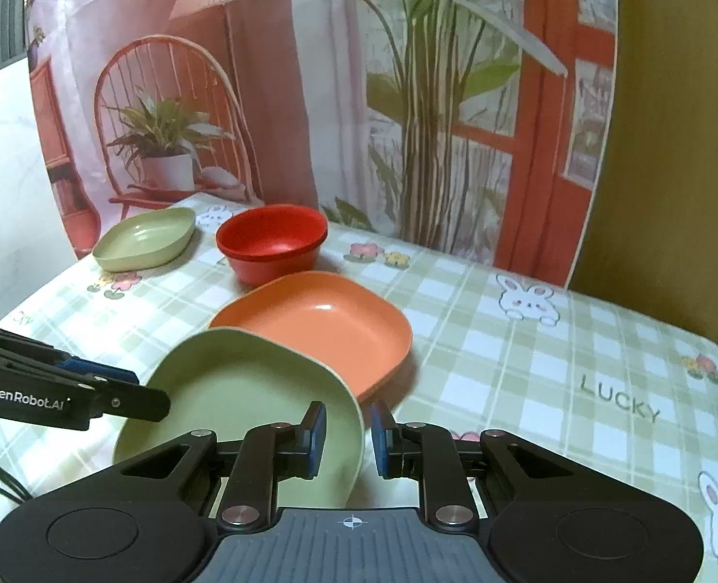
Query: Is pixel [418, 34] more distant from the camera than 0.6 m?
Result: No
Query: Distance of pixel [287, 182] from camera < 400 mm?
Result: No
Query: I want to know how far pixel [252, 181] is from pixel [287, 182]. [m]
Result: About 0.076 m
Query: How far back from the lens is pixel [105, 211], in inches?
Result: About 30.3 in
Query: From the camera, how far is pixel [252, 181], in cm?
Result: About 60.2 cm
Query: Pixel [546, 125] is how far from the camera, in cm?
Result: About 34.8 cm
